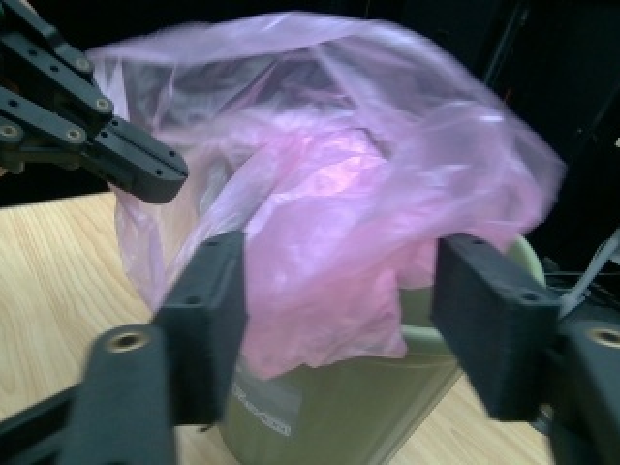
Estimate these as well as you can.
<question>Camera distance of the spot at pixel (x=599, y=258) (cm)? Use a full sentence.</question>
<answer>The range from the camera to the spot at pixel (x=599, y=258) is 168.1cm.</answer>
<question>Tell which is farther away: the spot at pixel (x=136, y=136) or the spot at pixel (x=126, y=343). Use a full sentence.</question>
<answer>Of the spot at pixel (x=136, y=136) and the spot at pixel (x=126, y=343), the one farther from the camera is the spot at pixel (x=136, y=136).</answer>
<question>Please give distance of the spot at pixel (x=599, y=258) from the spot at pixel (x=126, y=343). Measure in cm. Use a full sentence.</question>
<answer>distance from the spot at pixel (x=599, y=258) to the spot at pixel (x=126, y=343) is roughly 200.2cm</answer>
<question>How much more distant from the viewpoint is the spot at pixel (x=12, y=117) than the spot at pixel (x=192, y=324) (cm)? Use a full sentence.</question>
<answer>The depth of the spot at pixel (x=12, y=117) exceeds that of the spot at pixel (x=192, y=324) by 8.7cm.</answer>
<question>Depth ordering question: the spot at pixel (x=103, y=303) in front of the spot at pixel (x=516, y=107) relative to the camera? Return a boolean.</question>
<answer>True</answer>
